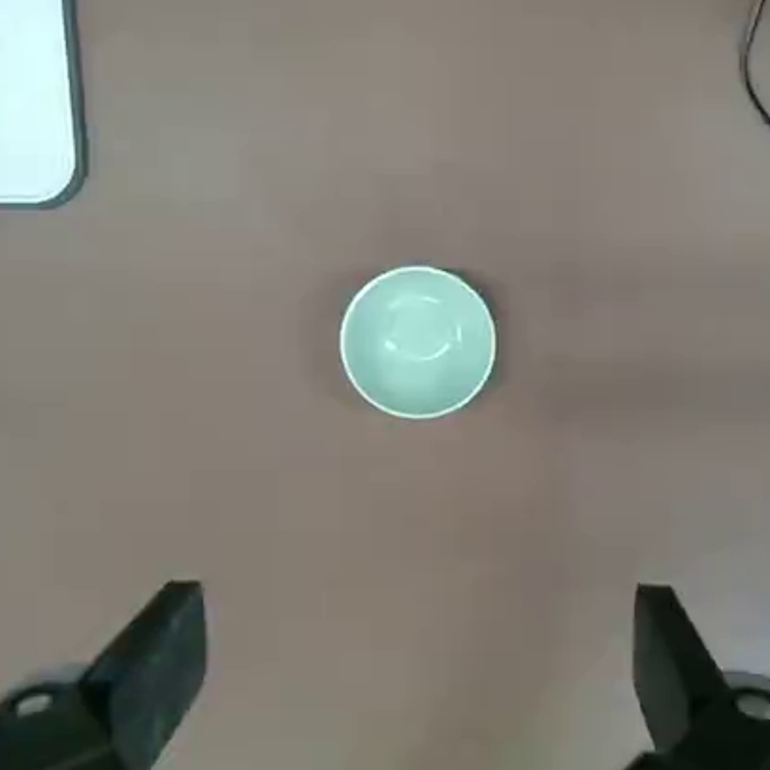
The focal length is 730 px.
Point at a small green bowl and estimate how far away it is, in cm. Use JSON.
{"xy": [418, 332], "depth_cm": 60.1}
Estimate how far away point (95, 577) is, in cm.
65.8
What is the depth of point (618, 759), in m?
0.706
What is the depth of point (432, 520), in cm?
65.5
